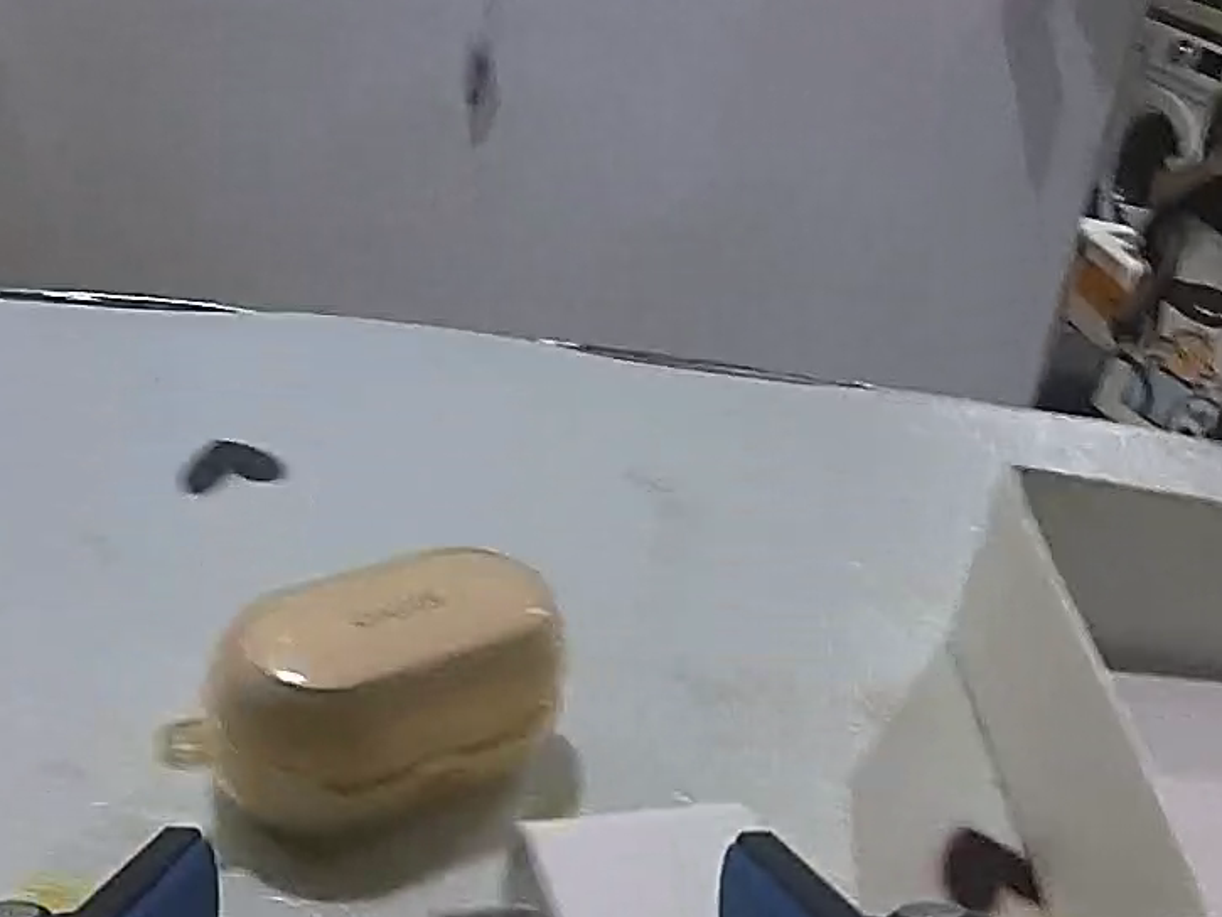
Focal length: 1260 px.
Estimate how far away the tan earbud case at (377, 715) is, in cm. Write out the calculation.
Actual size ~ 4.6 cm
Endpoints: (335, 575), (408, 817)
Apparent size = sqrt((408 - 335)**2 + (817 - 575)**2) = 253 px
Distance from the camera = focal length * actual size / apparent size = 1260 * 4.6 / 253 = 22.9 cm
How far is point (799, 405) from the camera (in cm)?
41.7
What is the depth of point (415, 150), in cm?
101.1
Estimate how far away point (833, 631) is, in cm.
30.4
